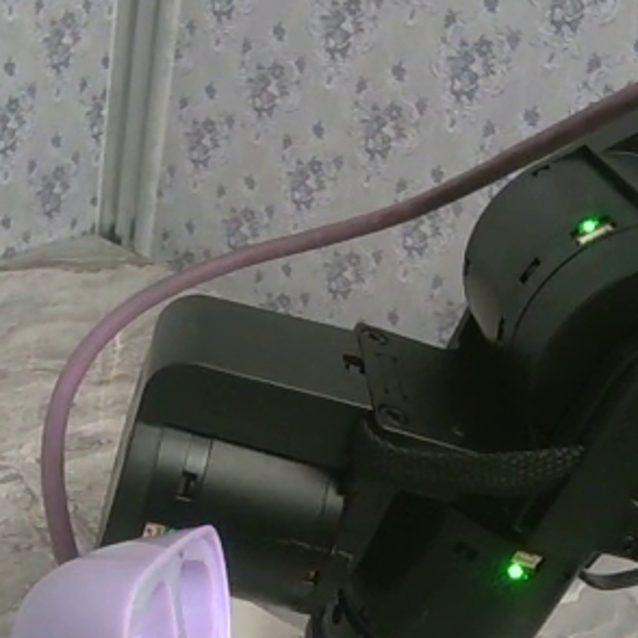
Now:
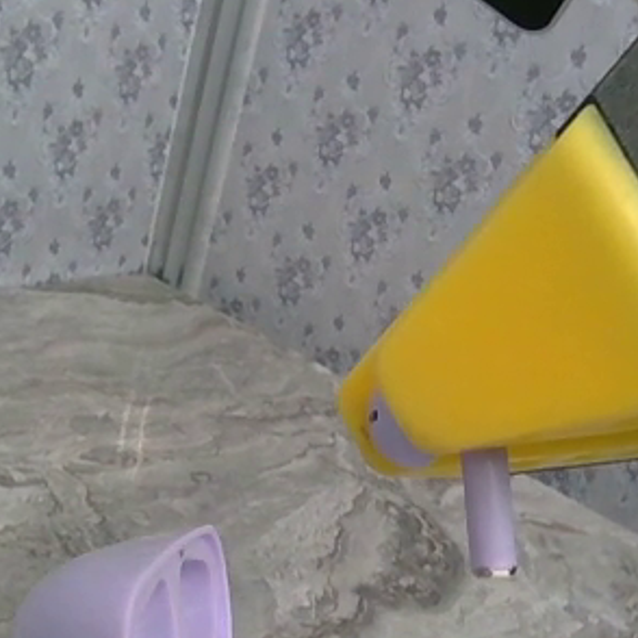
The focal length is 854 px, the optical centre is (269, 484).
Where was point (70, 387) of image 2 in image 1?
[35, 375]
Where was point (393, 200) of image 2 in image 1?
[328, 149]
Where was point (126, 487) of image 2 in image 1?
[94, 472]
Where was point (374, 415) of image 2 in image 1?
moved
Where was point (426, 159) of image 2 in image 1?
[355, 108]
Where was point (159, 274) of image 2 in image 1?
[111, 231]
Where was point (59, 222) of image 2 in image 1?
[8, 197]
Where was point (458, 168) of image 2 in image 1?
[386, 115]
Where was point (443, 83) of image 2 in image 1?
[365, 31]
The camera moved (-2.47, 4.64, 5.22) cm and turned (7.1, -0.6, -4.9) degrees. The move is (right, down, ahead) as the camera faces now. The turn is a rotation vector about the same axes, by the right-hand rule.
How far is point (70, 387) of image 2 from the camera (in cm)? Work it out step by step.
In image 1: (35, 375)
Lens distortion: small
Corrected for the turn = (35, 375) rotated by (-7.1, 0.6, 4.9) degrees = (52, 463)
Shift in y = 463 - 387 = 76 px
Pixels from centre = 463 - 484 = -21 px
Depth = (focal length × move down - pixels from centre × move ahead) / shift = (854 × 4.64 - (-21) × 5.22) / 76 = (3962.56 - (-109.62)) / 76 = 4072.18 / 76 = 53.6 cm
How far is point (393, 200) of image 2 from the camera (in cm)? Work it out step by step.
In image 1: (328, 149)
Lens distortion: small
Corrected for the turn = (328, 149) rotated by (-7.1, 0.6, 4.9) degrees = (357, 272)
Shift in y = 272 - 200 = 72 px
Pixels from centre = 272 - 484 = -212 px
Depth = (focal length × move down - pixels from centre × move ahead) / shift = (854 × 4.64 - (-212) × 5.22) / 72 = (3962.56 - (-1106.64)) / 72 = 5069.2 / 72 = 70.4 cm
